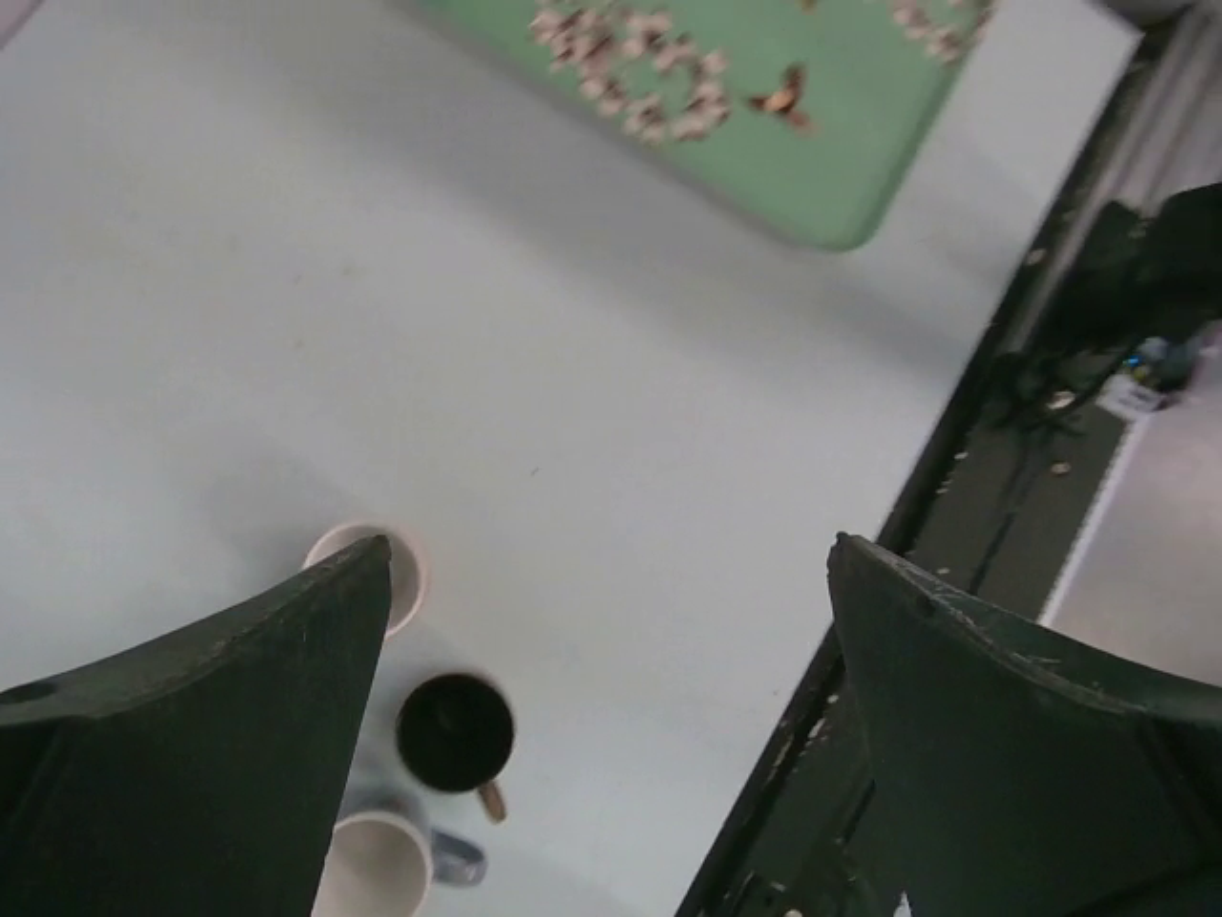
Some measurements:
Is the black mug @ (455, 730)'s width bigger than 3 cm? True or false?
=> true
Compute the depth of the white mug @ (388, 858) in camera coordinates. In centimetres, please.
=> ~42.2 cm
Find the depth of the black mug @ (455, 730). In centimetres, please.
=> ~44.5 cm
